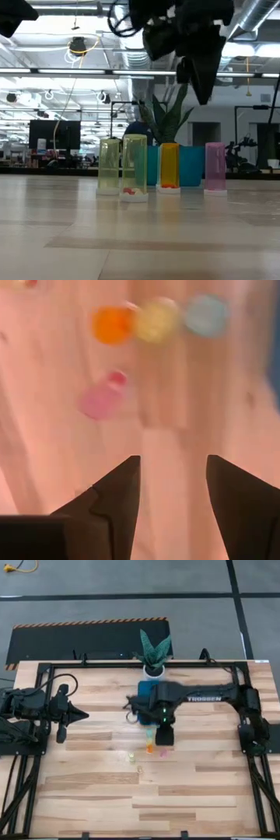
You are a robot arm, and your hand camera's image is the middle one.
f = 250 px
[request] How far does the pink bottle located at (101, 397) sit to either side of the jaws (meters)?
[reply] left by 0.058 meters
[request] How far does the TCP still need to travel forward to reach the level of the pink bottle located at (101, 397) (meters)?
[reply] about 0.140 meters
